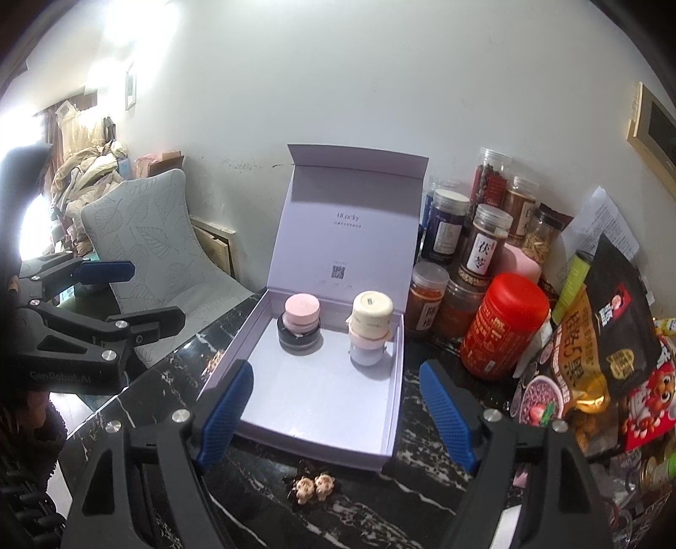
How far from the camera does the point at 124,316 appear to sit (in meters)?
0.10

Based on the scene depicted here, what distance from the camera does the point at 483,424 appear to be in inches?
2.68

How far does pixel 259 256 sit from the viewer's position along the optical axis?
2.892 ft

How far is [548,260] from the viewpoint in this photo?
331 millimetres

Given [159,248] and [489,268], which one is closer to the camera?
[489,268]

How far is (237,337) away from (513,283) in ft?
1.28

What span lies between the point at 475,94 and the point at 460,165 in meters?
0.14

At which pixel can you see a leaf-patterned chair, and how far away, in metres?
(144, 237), 0.697 metres

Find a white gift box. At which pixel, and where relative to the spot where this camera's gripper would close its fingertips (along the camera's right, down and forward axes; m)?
(321, 401), offset (-0.020, 0.107, 0.191)

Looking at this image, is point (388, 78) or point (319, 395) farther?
point (388, 78)

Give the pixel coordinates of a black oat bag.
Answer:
[592, 338]

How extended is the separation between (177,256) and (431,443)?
3.067ft

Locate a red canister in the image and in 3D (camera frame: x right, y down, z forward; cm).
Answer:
(505,325), at (22.3, 4.4, 28.8)

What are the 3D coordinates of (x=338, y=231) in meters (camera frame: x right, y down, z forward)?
(0.003, -0.095, 0.398)

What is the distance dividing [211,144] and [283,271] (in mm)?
720

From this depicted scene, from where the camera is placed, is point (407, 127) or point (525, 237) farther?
point (407, 127)

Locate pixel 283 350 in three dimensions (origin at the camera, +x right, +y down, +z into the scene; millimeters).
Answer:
(-80, 89, 384)

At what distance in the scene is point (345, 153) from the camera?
364mm

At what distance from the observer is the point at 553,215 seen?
298mm

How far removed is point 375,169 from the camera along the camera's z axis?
389 mm

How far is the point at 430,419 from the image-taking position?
0.992 feet
